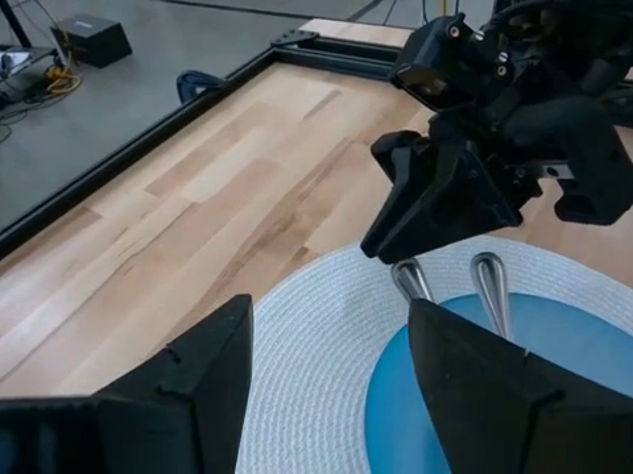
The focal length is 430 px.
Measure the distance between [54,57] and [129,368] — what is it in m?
3.23

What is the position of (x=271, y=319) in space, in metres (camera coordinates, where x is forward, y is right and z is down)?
(0.351, -0.038, 0.068)

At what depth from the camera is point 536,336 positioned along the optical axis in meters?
0.31

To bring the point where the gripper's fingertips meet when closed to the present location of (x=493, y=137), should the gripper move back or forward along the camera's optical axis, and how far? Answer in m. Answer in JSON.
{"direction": "forward", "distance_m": 0.123}

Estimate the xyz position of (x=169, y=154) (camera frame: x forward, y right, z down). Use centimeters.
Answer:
(54.1, -19.0, -10.6)

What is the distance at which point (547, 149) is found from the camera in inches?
7.92

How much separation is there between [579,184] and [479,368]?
0.16 m

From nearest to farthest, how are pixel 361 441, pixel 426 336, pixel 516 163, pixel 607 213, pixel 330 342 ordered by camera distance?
pixel 426 336 < pixel 607 213 < pixel 516 163 < pixel 361 441 < pixel 330 342

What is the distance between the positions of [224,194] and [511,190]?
31.8 centimetres

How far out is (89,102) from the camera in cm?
255.7

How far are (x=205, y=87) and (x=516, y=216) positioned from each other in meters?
0.51

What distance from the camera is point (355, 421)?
0.29 metres

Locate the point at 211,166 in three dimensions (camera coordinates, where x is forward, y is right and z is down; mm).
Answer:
(514, -128, -86)

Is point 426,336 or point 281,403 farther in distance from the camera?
point 281,403

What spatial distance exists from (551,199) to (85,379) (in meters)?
0.45

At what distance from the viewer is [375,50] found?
2.155ft

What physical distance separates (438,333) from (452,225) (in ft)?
0.56

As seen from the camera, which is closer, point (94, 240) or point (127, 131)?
point (94, 240)

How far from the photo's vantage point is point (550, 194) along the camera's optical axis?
1.400 feet

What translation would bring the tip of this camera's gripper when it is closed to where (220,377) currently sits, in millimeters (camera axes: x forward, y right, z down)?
(-37, -21, 4)

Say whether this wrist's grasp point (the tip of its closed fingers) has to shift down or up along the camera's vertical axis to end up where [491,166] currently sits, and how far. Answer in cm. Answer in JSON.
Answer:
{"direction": "up", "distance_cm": 5.7}

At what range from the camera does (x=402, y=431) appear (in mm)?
262

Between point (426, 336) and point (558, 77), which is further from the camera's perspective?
point (558, 77)

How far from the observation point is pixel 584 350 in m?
0.30

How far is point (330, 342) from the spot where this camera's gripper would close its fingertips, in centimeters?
23.3

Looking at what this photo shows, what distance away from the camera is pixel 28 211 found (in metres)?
0.46

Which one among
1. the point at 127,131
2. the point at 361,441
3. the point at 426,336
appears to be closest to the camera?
the point at 426,336
